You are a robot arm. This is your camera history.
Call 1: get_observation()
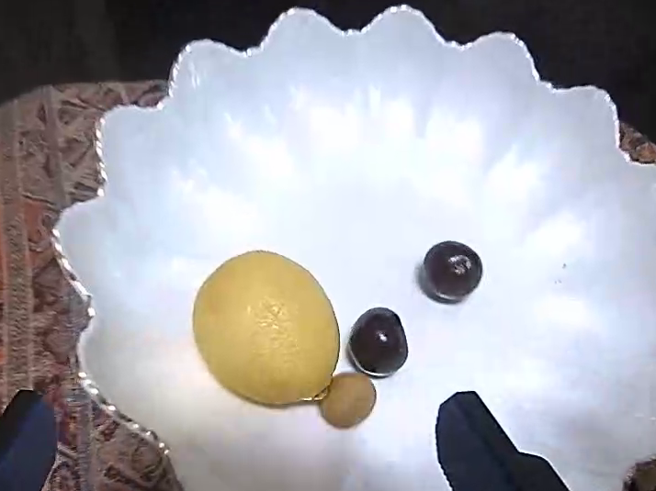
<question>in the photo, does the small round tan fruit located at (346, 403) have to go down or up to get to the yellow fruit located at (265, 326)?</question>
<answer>Up.</answer>
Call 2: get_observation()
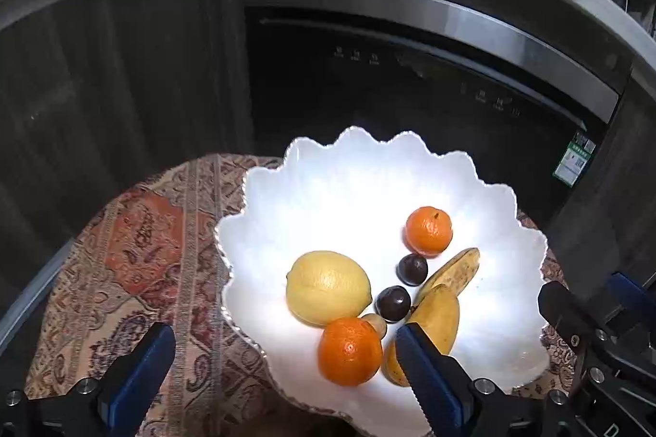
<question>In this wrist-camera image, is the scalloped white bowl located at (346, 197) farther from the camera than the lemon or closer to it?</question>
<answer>Farther.</answer>
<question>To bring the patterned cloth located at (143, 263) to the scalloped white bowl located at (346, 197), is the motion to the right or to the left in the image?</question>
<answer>Right.</answer>
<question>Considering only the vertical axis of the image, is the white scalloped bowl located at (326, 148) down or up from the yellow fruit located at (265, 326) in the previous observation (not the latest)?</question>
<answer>Up.</answer>
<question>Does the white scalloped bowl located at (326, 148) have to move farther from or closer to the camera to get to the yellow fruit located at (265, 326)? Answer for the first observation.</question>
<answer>Closer.</answer>
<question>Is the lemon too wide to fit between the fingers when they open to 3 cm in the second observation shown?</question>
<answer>Yes.</answer>
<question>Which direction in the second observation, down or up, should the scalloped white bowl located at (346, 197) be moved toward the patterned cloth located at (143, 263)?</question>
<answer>Down.</answer>
